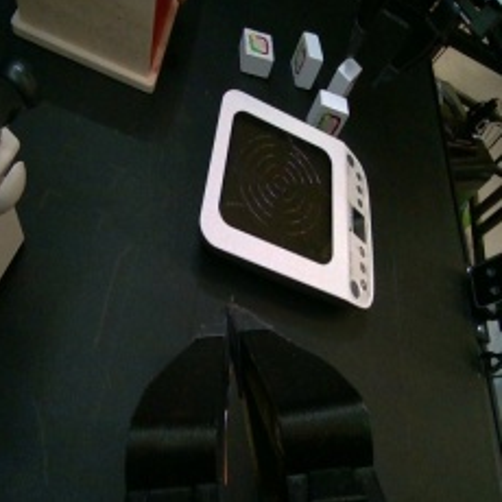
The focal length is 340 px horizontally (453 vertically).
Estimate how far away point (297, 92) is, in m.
0.48
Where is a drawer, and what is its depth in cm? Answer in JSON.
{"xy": [97, 27], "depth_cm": 36.5}
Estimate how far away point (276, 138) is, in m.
0.39
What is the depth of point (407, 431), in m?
0.35
